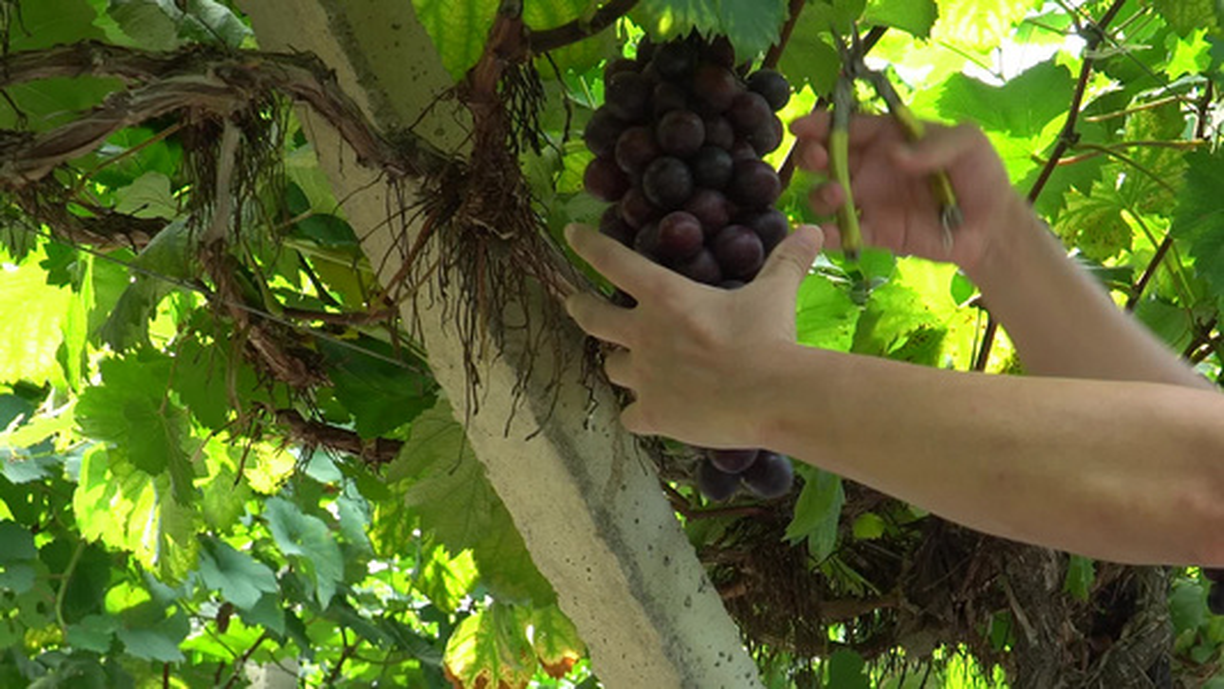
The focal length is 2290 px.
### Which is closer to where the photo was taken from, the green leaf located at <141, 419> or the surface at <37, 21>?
The surface at <37, 21>.

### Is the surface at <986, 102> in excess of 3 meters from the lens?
No.

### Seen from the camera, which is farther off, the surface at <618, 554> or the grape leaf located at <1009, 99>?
The grape leaf located at <1009, 99>.

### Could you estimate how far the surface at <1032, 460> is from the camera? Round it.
Approx. 1.2 meters.

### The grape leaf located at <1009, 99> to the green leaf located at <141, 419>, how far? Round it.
Approx. 0.8 meters.

